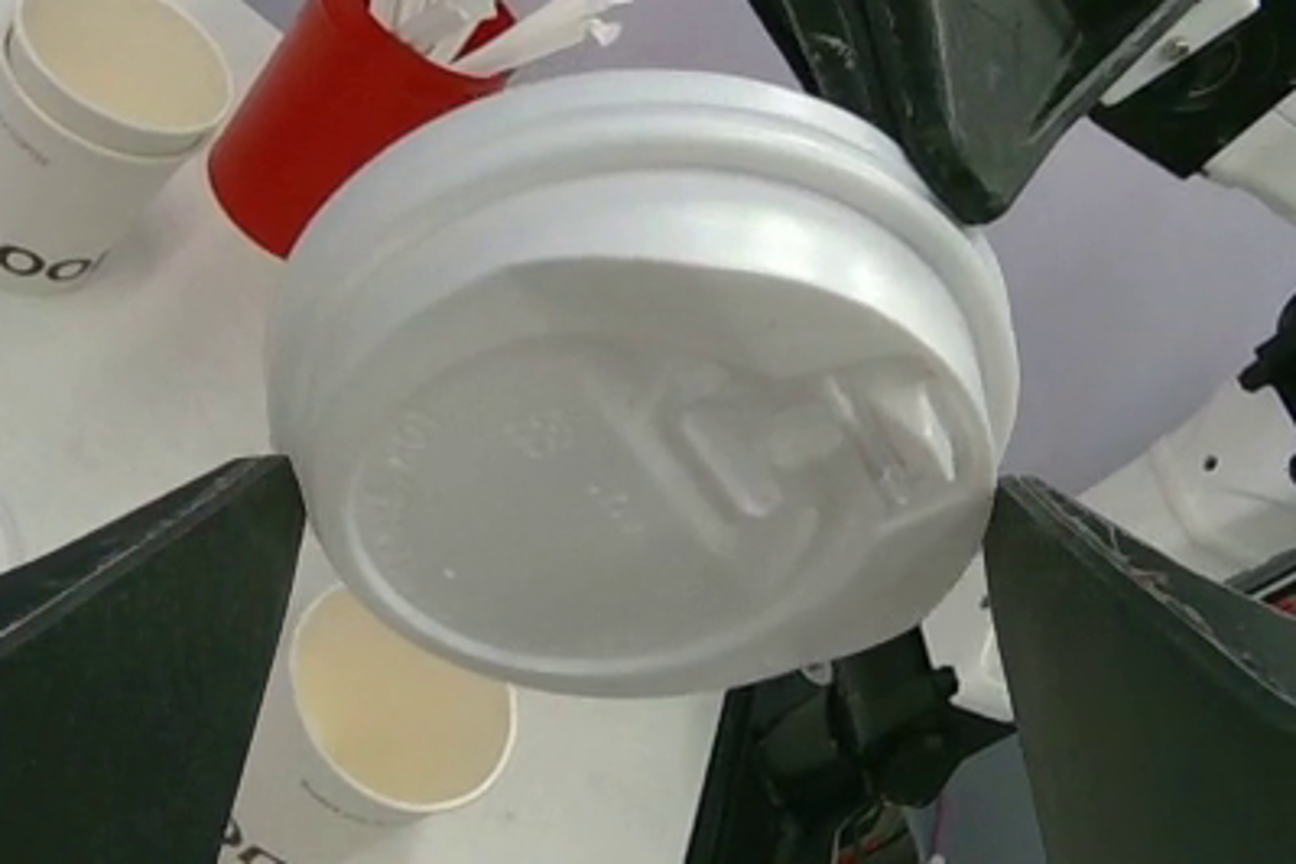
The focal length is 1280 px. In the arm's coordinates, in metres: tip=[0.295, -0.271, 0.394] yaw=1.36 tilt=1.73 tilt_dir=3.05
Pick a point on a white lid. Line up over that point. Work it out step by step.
White lid: pixel (644, 362)
Going straight down, the gripper lands at: (635, 492)
Offset right in the picture: about -0.015 m
Offset up in the picture: about -0.007 m, ignoring height (the point only appears above the landing spot because of the viewpoint)
Picture right, in the arm's axes = (cos(yaw), sin(yaw)) = (cos(1.36), sin(1.36)) = (0.209, 0.978)
Picture up, in the arm's axes = (-sin(yaw), cos(yaw)) = (-0.978, 0.209)
Move = offset right * picture right + offset up * picture up = -0.015 * (0.209, 0.978) + (-0.007) * (-0.978, 0.209) = (0.004, -0.016) m
Goal = tip + move = (0.295, -0.271) + (0.004, -0.016) = (0.299, -0.287) m
Length of the move = sqrt(0.004^2 + (-0.016)^2) = 0.016 m
Already lined up (within 0.02 m)? 0.016 < 0.02, so yes
